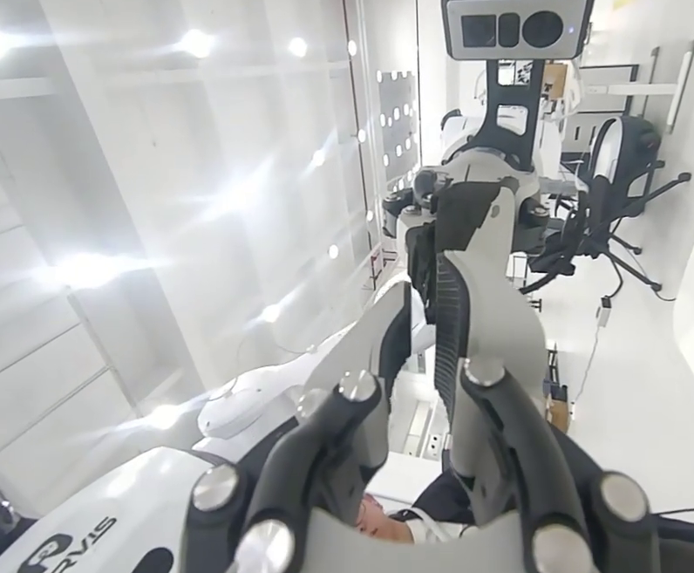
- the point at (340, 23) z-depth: 5900 millimetres
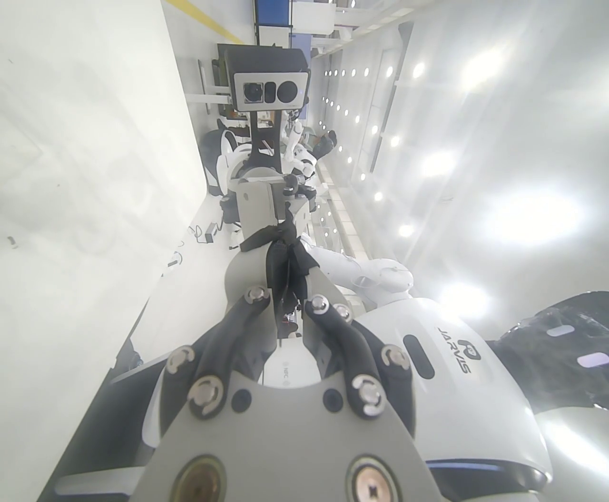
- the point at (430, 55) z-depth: 4330 millimetres
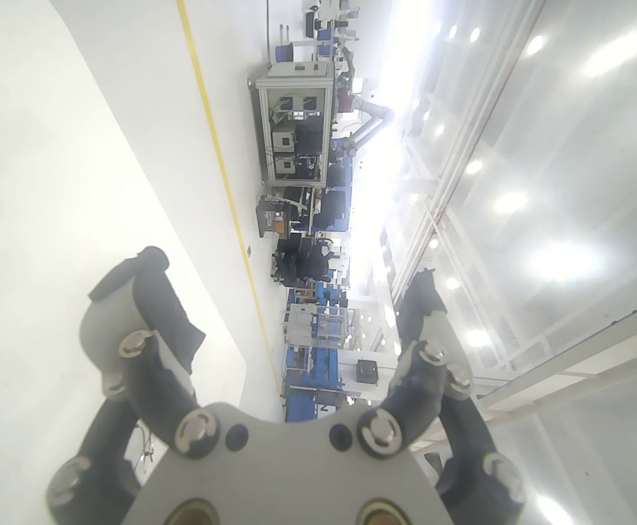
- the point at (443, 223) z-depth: 6007 millimetres
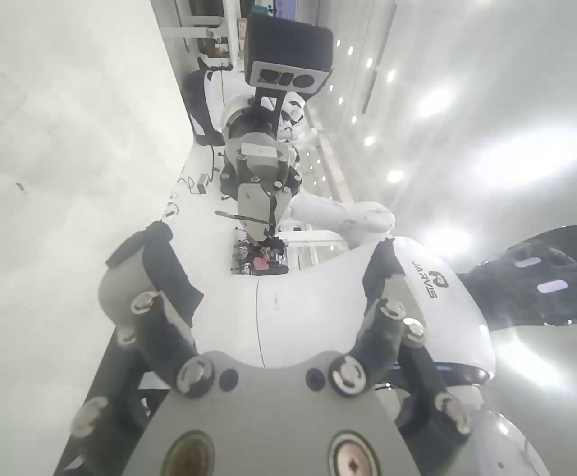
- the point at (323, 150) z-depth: 6472 millimetres
